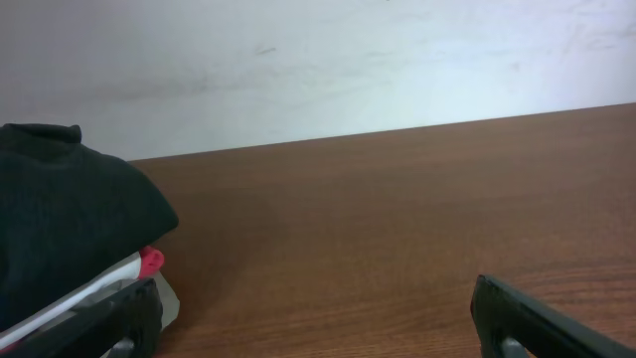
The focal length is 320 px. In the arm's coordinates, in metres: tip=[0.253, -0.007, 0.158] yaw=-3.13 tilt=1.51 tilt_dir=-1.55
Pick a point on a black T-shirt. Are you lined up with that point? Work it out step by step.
Black T-shirt: pixel (60, 219)
Where the gripper would land if lowered vertically: below the picture
Offset right in the picture ≈ -0.175 m
Offset up in the picture ≈ 0.103 m
Picture right, in the arm's axes = (cos(yaw), sin(yaw)) = (cos(-3.13), sin(-3.13)) = (-1.000, -0.012)
Picture up, in the arm's axes = (-sin(yaw), cos(yaw)) = (0.012, -1.000)
Move = offset right × picture right + offset up × picture up = -0.175 × (-1.000, -0.012) + 0.103 × (0.012, -1.000) = (0.176, -0.101) m
New position = tip + move = (0.253, -0.007) + (0.176, -0.101) = (0.429, -0.108) m
Length of the move = √(0.176² + (-0.101)²) = 0.203 m
Lined up (within 0.02 m)? 0.203 ≥ 0.02, so no
